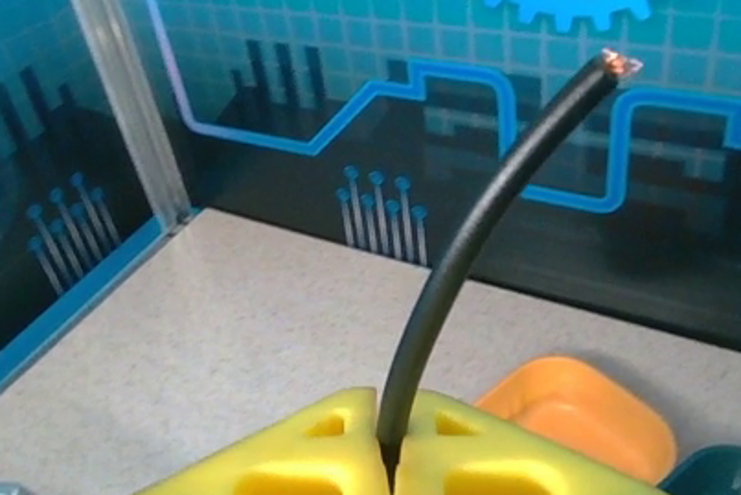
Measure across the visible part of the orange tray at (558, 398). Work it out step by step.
Actual size ≈ 15.8 cm
Edge pixels: (509, 375), (676, 449)
Size in pixels = √((676 - 509)² + (449 - 375)²) = 183 px
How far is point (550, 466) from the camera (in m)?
0.071
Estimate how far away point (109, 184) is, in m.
1.027
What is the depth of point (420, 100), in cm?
79.6
